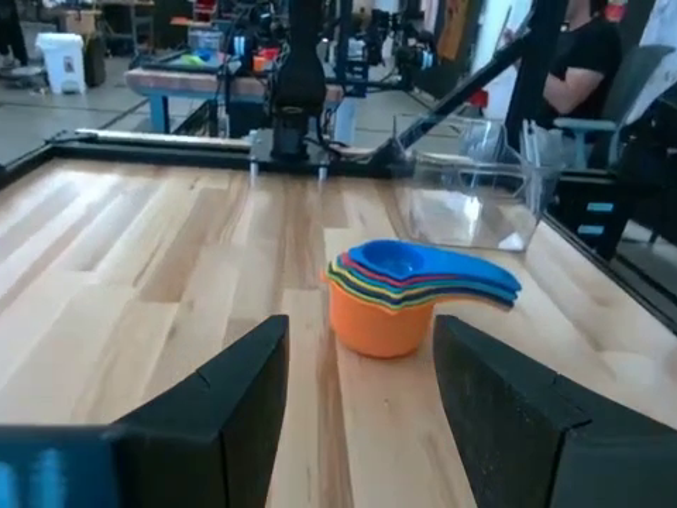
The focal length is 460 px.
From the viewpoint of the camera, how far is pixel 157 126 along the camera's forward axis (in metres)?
1.830

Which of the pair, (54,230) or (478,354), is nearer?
(478,354)

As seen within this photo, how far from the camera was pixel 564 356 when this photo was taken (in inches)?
15.02

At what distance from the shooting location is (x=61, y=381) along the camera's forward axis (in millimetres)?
300

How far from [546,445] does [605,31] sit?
8.779 ft

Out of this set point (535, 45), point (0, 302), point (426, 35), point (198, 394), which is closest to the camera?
point (198, 394)

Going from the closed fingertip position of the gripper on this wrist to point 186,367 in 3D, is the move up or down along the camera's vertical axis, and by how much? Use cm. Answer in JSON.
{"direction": "down", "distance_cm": 6.2}

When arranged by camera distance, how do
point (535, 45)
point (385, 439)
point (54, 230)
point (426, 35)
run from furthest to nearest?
point (426, 35) > point (535, 45) > point (54, 230) > point (385, 439)

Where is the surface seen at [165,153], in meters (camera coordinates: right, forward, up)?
(-0.275, 0.720, 0.161)

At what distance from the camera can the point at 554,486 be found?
2.44 inches

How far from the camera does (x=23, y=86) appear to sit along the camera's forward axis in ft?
14.561

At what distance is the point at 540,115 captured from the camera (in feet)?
2.423

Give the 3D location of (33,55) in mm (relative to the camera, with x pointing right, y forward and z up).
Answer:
(-2887, 4211, 1874)

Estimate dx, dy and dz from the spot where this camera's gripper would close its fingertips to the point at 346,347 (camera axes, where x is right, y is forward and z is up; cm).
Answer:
(-0.1, 25.4, -5.5)

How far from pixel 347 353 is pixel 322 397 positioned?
0.168ft

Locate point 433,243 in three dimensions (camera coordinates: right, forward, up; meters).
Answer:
(0.114, 0.552, 0.013)

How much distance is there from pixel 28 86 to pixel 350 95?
4010 mm

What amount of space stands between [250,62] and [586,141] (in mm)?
1620

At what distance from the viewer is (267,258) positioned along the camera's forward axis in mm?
480

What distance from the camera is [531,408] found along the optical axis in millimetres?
67

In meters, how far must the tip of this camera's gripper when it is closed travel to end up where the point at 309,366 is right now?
0.242

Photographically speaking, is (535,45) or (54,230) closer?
(54,230)

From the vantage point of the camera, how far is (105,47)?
14.224ft

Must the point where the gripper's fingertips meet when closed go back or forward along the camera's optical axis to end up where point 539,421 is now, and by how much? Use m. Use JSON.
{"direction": "back", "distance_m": 0.045}

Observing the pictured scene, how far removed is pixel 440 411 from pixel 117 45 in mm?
5382

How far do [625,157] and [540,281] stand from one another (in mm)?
487

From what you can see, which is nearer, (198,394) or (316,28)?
(198,394)
